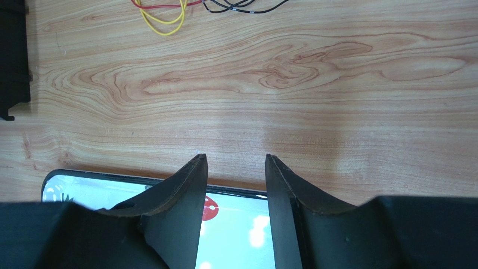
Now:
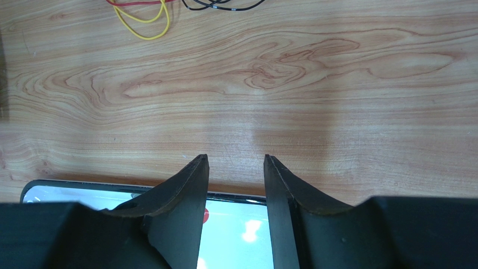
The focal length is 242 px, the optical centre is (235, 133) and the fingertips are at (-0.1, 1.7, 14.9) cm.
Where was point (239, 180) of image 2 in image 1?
[250, 176]
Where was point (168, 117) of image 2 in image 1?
[185, 113]
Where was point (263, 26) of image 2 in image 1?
[279, 29]
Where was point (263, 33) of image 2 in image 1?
[279, 35]
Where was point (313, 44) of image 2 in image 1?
[326, 46]
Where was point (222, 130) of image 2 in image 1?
[235, 127]
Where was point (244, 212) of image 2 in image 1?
[253, 208]
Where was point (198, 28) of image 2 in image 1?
[217, 30]
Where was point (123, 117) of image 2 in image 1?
[142, 112]
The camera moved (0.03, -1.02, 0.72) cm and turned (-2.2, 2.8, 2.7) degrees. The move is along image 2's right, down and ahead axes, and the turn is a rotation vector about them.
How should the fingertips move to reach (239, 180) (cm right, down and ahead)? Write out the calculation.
Same point in image 1: (250, 176)
Lens distortion: small
With the camera's turn undone = (250, 176) rotated by (2.2, -2.8, -2.7) degrees = (240, 166)
Disparity in y = 166 - 180 = -14 px
Pixels from centre = 166 - 133 = 33 px
Depth = (focal length * move down - pixels from centre * move ahead) / disparity = (242 * (-1.02) - 33 * 0.72) / (-14) = (-246.84 - 23.76) / (-14) = -270.6 / (-14) = 19.3 cm
Right of the camera = (x - centre x) * depth / focal length = (239 - 235) * 19.3 / 242 = 0.3 cm
Down from the camera = (y - centre y) * depth / focal length = (180 - 133) * 19.3 / 242 = 3.7 cm
From the fingertips = (right, down, depth) - fingertips = (0.3, 3.7, 19.3) - (-0.1, 1.7, 14.9) = (0.4, 2.0, 4.4) cm
Is that point where the fingertips would close? no
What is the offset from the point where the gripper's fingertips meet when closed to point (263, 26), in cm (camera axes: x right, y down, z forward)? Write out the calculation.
Same point in image 1: (279, 29)
Lens distortion: small
With the camera's turn undone = (279, 29) rotated by (2.2, -2.8, -2.7) degrees = (262, 17)
Disparity in y = 17 - 26 = -9 px, too small to triangulate
Depth by eye: about 17.9 cm
Right of the camera = (x - centre x) * depth / focal length = (263 - 235) * 17.9 / 242 = 2.1 cm
Down from the camera = (y - centre y) * depth / focal length = (26 - 133) * 17.9 / 242 = -7.9 cm
From the fingertips = (right, down, depth) - fingertips = (2.1, -7.9, 17.9) - (-0.1, 1.7, 14.9) = (2.2, -9.6, 3.0) cm
Is that point where the fingertips would close? no
